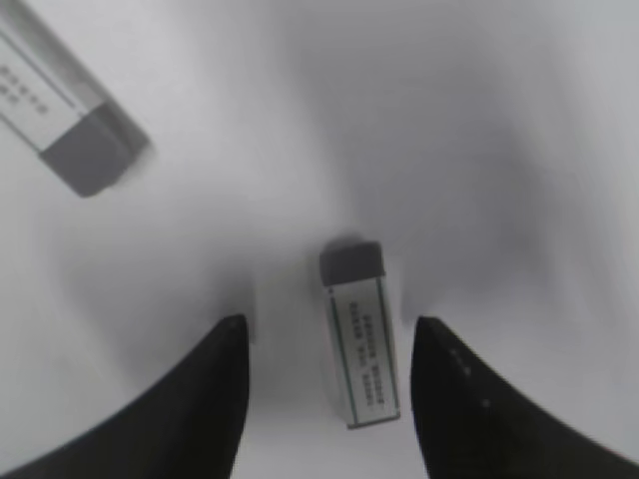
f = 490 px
The move that takes the tool tip to the eraser at pixel (x=359, y=334), in its own frame, is 8 millimeters right, 1 millimeter up and 13 millimeters forward.
